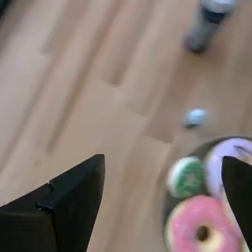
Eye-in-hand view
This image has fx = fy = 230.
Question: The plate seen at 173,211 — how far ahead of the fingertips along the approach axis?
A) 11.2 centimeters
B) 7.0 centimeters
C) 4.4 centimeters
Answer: A

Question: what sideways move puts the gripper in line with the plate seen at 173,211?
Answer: Right by 1.9 centimeters.

